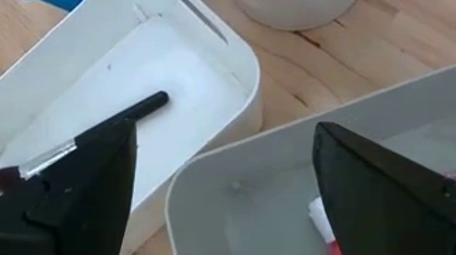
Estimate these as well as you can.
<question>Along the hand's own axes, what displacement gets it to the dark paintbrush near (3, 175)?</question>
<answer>5.3in left, 4.9in down and 6.4in forward in the gripper frame.</answer>
